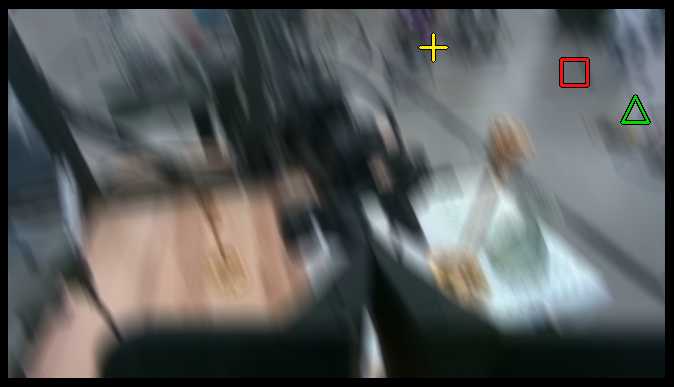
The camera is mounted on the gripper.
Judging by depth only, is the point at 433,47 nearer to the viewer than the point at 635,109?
no

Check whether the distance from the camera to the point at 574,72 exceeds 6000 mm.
no

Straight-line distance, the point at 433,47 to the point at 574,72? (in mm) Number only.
1874

